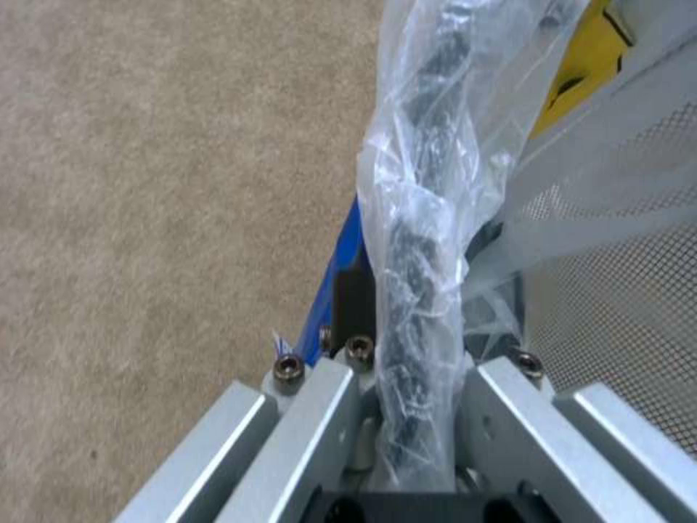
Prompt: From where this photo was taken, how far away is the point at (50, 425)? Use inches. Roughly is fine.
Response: 14

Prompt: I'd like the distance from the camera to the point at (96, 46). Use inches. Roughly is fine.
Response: 19

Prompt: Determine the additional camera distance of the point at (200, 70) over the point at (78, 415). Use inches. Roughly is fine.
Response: 5

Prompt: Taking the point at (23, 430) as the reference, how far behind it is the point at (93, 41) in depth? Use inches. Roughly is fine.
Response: 6

